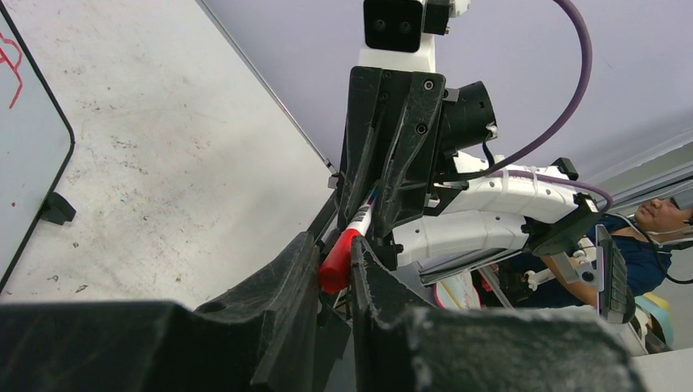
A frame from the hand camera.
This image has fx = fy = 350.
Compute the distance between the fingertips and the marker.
~0.6 in
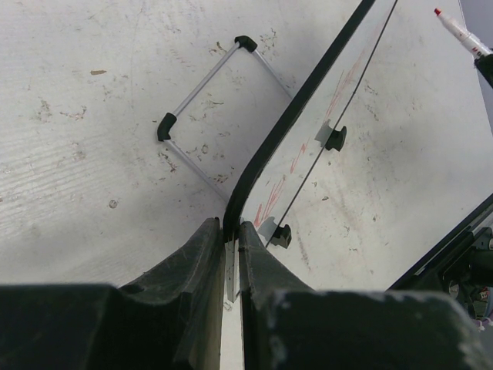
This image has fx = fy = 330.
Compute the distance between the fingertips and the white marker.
~10.2 in
